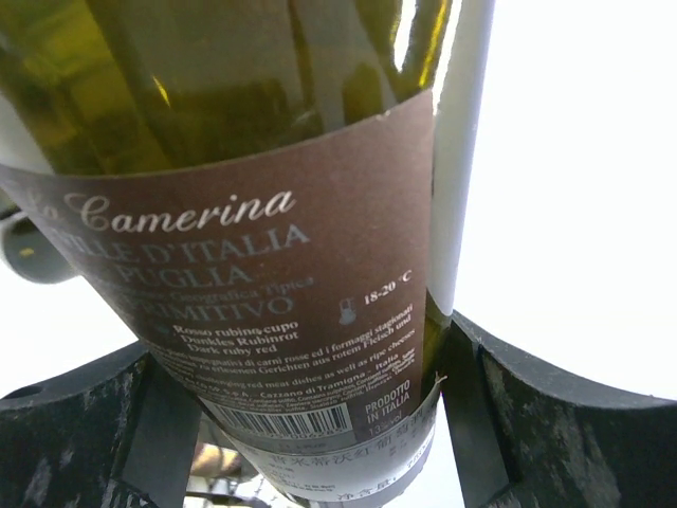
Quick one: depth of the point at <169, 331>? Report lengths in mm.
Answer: 69mm.
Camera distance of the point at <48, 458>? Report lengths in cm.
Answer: 6.2cm.
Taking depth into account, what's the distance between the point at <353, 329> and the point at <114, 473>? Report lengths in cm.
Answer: 5.6cm.
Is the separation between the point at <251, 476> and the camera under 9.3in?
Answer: No.
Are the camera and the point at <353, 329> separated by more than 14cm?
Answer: No.
